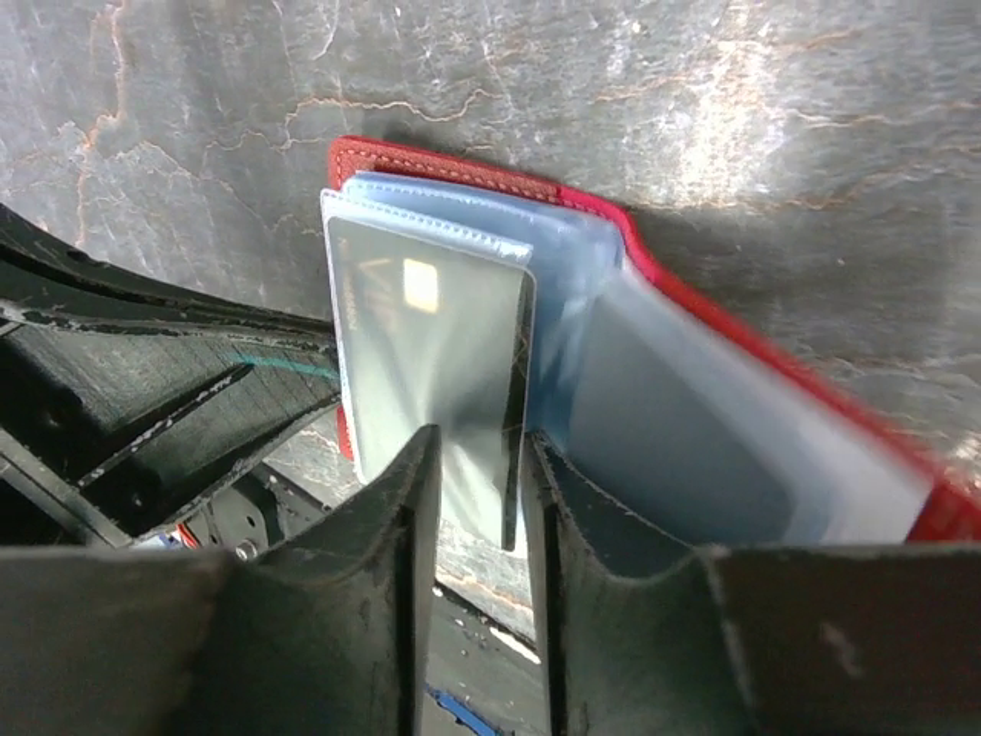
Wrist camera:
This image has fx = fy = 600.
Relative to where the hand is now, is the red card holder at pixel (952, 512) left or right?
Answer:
Right.
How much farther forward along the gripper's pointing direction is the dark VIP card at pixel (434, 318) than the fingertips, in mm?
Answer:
16 millimetres.
